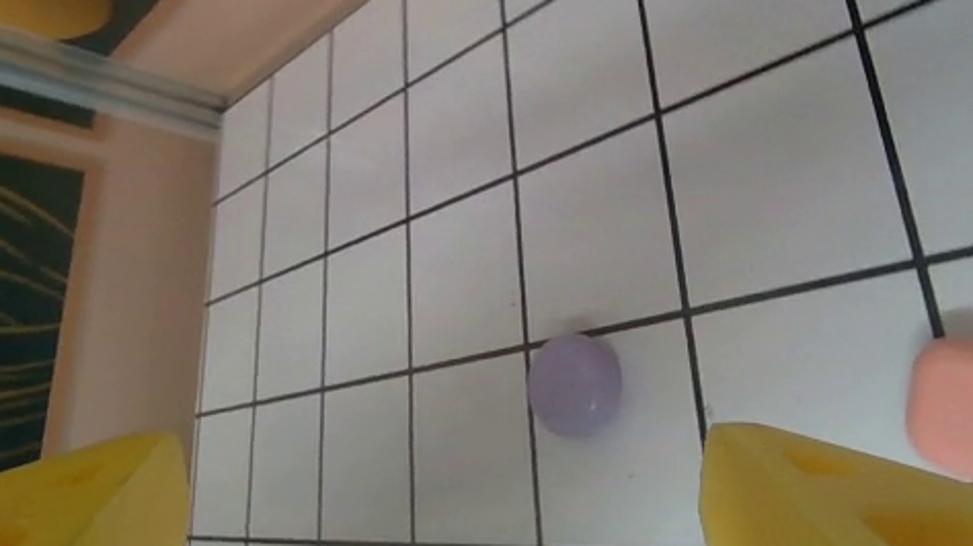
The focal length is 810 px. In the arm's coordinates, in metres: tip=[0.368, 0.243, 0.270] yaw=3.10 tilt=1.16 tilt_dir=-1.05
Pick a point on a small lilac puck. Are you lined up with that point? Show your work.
Small lilac puck: pixel (573, 382)
Going straight down, the gripper lands: right of the picture
Error right in the picture ≈ -0.187 m
Error up in the picture ≈ 0.059 m
Picture right, in the arm's axes = (cos(yaw), sin(yaw)) = (cos(3.10), sin(3.10)) = (-0.999, 0.042)
Picture up, in the arm's axes = (-sin(yaw), cos(yaw)) = (-0.042, -0.999)
Move = error right × picture right + error up × picture up = -0.187 × (-0.999, 0.042) + 0.059 × (-0.042, -0.999) = (0.184, -0.067) m
Goal = tip + move = (0.368, 0.243) + (0.184, -0.067) = (0.552, 0.176) m
Distance to move = √(0.184² + (-0.067)²) = 0.196 m
Lined up (within 0.02 m)? 0.196 ≥ 0.02, so no
